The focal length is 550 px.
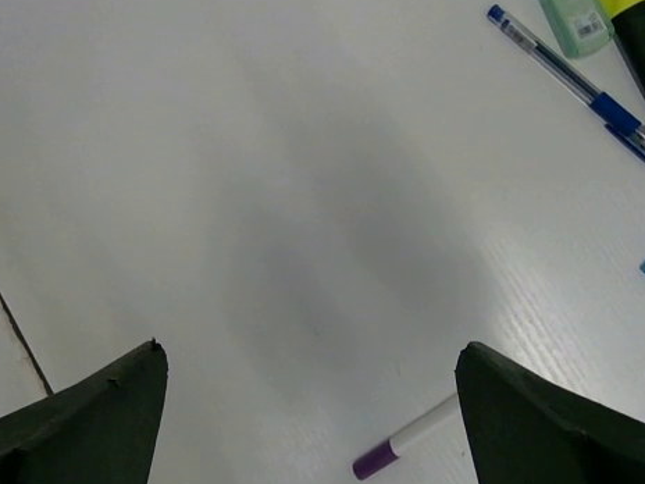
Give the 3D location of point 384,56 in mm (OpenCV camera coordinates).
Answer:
(40, -120, 361)

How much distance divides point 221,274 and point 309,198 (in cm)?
8.0

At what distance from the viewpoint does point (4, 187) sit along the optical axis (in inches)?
16.73

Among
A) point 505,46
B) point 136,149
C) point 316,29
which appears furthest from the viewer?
point 136,149

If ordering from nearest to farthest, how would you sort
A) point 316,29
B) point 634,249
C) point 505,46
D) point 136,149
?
point 634,249 < point 505,46 < point 316,29 < point 136,149

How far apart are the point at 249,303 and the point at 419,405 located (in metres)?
0.130

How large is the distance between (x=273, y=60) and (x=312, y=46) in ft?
0.093

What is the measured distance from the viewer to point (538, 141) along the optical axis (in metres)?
0.335

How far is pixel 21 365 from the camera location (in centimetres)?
40.7

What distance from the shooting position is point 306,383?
1.174ft

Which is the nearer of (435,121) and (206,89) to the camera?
(435,121)

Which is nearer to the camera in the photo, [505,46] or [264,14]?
[505,46]

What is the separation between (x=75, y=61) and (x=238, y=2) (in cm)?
13.4

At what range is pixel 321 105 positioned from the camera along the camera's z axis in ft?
1.210

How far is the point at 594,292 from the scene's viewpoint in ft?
1.053

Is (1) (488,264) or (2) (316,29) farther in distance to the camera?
(2) (316,29)

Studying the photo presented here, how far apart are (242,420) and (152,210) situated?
16.1cm

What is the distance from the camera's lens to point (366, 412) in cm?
34.7

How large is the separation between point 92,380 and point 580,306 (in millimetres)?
291

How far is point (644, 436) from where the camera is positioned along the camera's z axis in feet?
0.269

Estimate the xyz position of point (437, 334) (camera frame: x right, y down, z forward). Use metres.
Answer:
(0.072, 0.058, 0.340)

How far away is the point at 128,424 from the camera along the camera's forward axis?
0.379 feet

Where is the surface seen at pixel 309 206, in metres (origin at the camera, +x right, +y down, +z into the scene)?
(-0.009, -0.023, 0.366)
